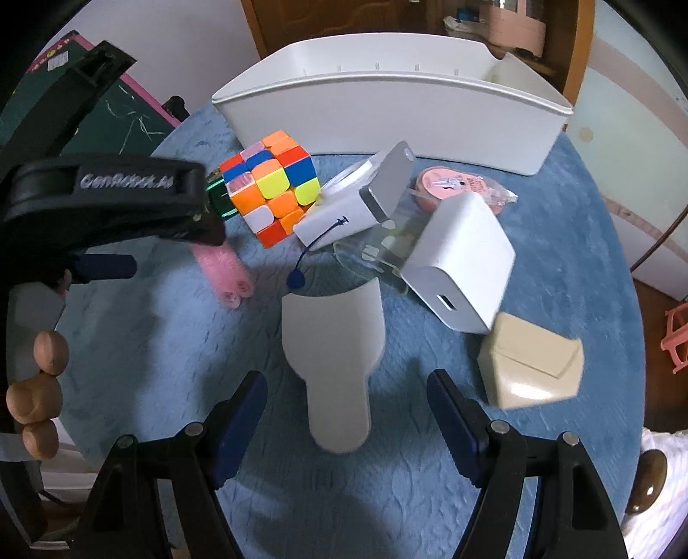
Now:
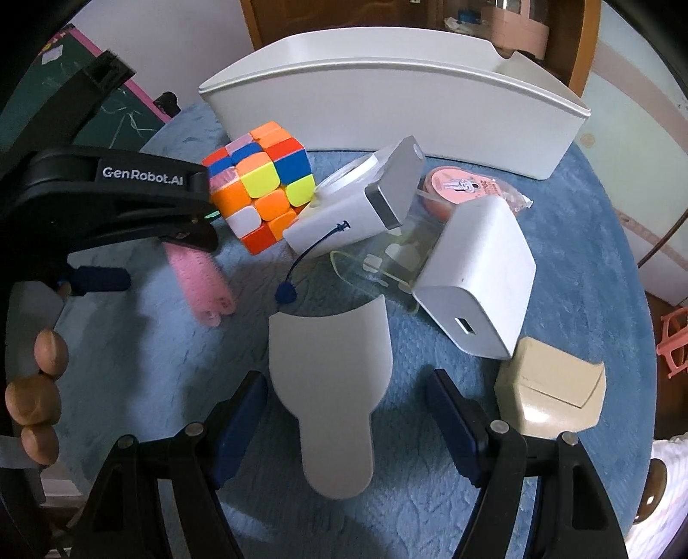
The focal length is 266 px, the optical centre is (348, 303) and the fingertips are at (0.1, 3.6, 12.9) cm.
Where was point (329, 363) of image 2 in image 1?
[333, 334]
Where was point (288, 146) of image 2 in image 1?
[296, 154]
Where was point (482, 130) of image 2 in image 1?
[470, 132]
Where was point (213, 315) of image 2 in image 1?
[233, 298]
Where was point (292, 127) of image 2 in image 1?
[298, 135]
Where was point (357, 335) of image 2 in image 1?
[355, 311]
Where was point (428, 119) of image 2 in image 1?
[421, 124]
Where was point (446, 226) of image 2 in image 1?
[430, 219]
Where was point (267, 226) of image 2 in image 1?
[279, 222]
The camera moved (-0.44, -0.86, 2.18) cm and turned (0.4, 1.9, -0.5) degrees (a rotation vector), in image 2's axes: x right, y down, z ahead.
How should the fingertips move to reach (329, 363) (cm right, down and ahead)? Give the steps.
Same point in image 1: (333, 334)
Lens distortion: small
With the camera's turn undone = (333, 334) rotated by (-0.4, -1.9, 0.5) degrees = (324, 336)
Shift in y = 336 - 363 = -27 px
Pixels from centre = 336 - 303 = 33 px
Depth = (focal length * move down - pixels from centre * move ahead) / shift = (266 * (-0.86) - 33 * 2.18) / (-27) = (-228.76 - 71.94) / (-27) = -300.7 / (-27) = 11.1 cm
Right of the camera = (x - centre x) * depth / focal length = (329 - 348) * 11.1 / 266 = -0.8 cm
Down from the camera = (y - centre y) * depth / focal length = (363 - 303) * 11.1 / 266 = 2.5 cm
From the fingertips = (right, down, depth) - fingertips = (-0.8, 2.5, 11.1) - (0.1, 3.6, 12.9) = (-0.9, -1.1, -1.8) cm
Between the fingers? maybe
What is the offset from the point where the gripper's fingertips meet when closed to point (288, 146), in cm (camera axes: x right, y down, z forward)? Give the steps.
Same point in image 1: (296, 154)
Lens distortion: too large to triangulate
Depth by eye ~ 11.4 cm
Right of the camera ~ -3.0 cm
Down from the camera ~ -7.9 cm
From the fingertips = (right, down, depth) - fingertips = (-3.0, -7.9, 11.4) - (0.1, 3.6, 12.9) = (-3.1, -11.5, -1.5) cm
Between the fingers? no
